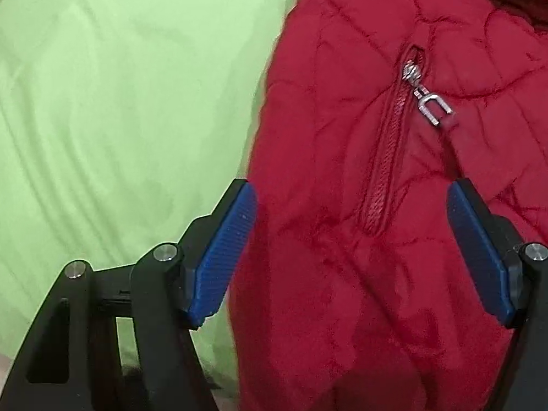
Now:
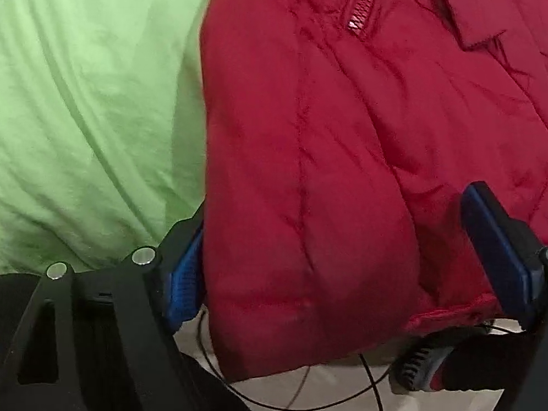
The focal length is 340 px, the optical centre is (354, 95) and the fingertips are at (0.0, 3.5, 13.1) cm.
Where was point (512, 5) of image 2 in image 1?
[526, 132]
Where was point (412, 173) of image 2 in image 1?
[418, 344]
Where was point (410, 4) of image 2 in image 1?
[423, 176]
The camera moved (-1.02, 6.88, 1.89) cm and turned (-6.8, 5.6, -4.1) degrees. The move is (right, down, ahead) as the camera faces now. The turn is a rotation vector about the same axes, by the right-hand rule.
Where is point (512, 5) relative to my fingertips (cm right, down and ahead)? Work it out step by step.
Same point in image 1: (526, 132)
Lens distortion: too large to triangulate
Depth by eye ~ 20.0 cm
Right of the camera ~ 10.4 cm
Down from the camera ~ -5.9 cm
Offset = (right, down, depth) - fingertips = (10.4, -5.9, 20.0) - (0.0, 3.5, 13.1) = (10.4, -9.4, 6.9) cm
Between the fingers? no
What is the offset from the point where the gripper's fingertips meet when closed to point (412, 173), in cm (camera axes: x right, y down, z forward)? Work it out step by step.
Same point in image 1: (418, 344)
Lens distortion: too large to triangulate
Depth by eye ~ 11.3 cm
Right of the camera = (x - centre x) * depth / focal length = (412 - 354) * 11.3 / 340 = 1.9 cm
Down from the camera = (y - centre y) * depth / focal length = (173 - 95) * 11.3 / 340 = 2.6 cm
Offset = (right, down, depth) - fingertips = (1.9, 2.6, 11.3) - (0.0, 3.5, 13.1) = (1.9, -0.9, -1.8) cm
Between the fingers? maybe
